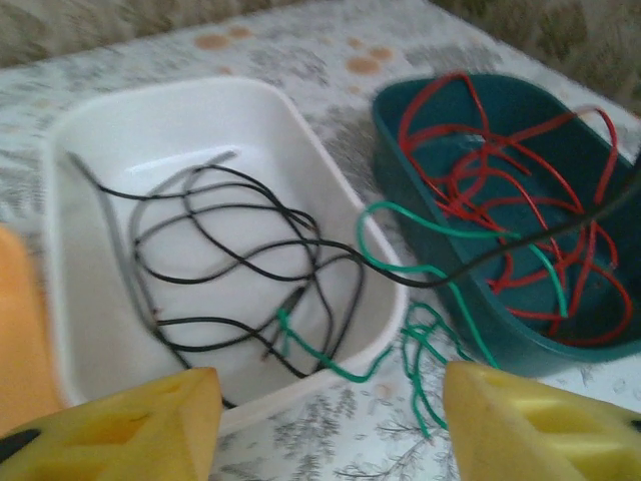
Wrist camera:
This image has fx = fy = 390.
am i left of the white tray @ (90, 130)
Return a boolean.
False
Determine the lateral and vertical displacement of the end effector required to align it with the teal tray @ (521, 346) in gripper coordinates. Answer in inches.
3.8 in right, 2.4 in down
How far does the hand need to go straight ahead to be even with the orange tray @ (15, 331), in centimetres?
11.1 cm
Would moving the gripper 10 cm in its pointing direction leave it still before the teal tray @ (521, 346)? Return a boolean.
False
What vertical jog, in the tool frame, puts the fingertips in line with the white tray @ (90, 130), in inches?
0.9 in up
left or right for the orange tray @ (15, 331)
Left
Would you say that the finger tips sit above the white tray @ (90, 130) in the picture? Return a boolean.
False
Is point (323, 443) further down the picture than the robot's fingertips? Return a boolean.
True
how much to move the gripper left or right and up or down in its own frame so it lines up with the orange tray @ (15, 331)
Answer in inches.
7.2 in left, 3.0 in down
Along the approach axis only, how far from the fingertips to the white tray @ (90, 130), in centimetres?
20.8 cm
